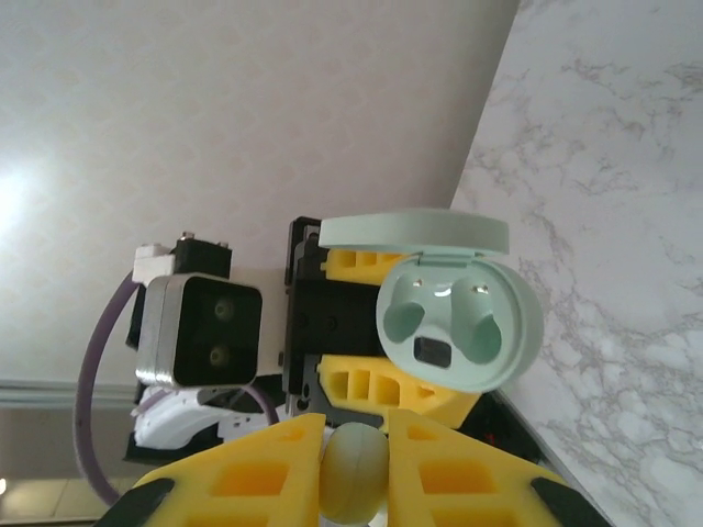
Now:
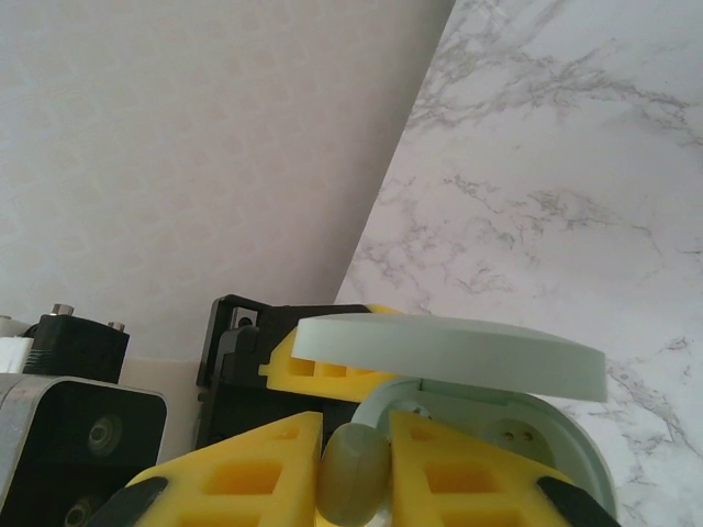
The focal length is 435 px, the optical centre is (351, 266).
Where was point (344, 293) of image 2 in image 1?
[456, 204]
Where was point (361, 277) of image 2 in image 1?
[473, 186]
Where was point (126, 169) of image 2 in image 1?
[241, 106]
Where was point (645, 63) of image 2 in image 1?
out of view
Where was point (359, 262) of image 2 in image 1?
[471, 171]
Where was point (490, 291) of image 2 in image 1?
[612, 191]
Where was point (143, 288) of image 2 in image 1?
[270, 214]
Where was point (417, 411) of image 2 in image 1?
moved
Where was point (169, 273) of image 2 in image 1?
[290, 199]
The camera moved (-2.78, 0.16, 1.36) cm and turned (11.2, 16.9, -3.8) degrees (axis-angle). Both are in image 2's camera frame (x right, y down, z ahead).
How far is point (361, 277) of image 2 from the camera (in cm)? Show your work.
Match in image 1: (473, 186)
Lens distortion: small
Corrected for the turn = (473, 186) rotated by (-11.2, -16.9, 3.8) degrees = (343, 277)
Parallax in x = 343 - 361 = -18 px
Pixels from centre = 343 - 351 = -8 px
Depth = (focal length * move right - pixels from centre * move ahead) / parallax = (435 * (-2.78) - (-8) * 1.36) / (-18) = (-1209.3 - (-10.88)) / (-18) = -1198.42 / (-18) = 66.6 cm
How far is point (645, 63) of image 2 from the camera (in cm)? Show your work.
Match in image 1: out of view, so can't triangulate
Depth by eye ~ 39.7 cm
